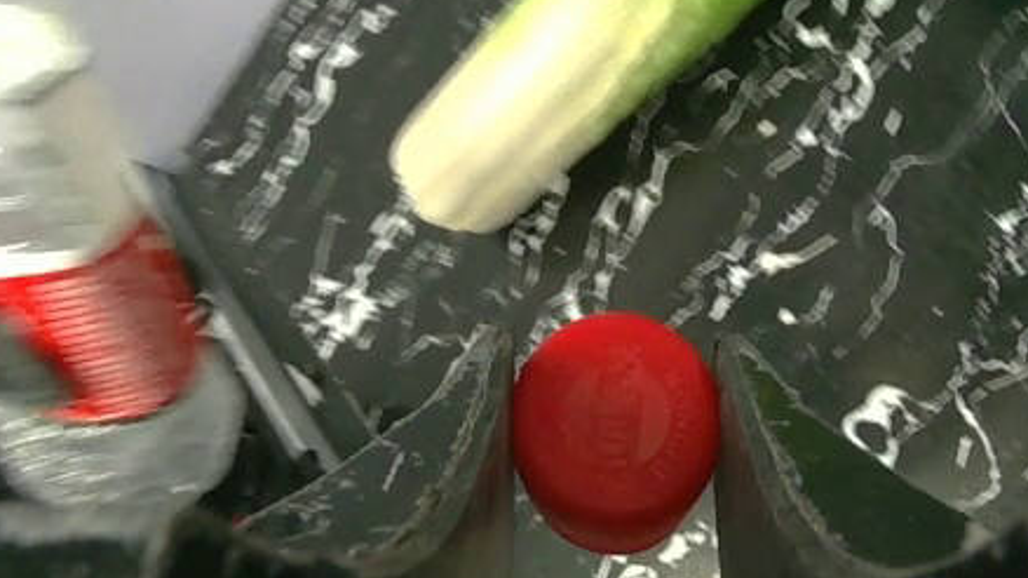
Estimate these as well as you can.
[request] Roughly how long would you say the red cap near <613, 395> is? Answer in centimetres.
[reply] 3.2 cm.
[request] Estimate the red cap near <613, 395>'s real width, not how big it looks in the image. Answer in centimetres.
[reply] 2.2 cm.
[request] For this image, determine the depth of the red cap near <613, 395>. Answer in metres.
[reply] 0.120 m.
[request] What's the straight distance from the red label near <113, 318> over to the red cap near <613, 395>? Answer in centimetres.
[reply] 13.6 cm.
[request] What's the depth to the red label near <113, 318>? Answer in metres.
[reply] 0.199 m.
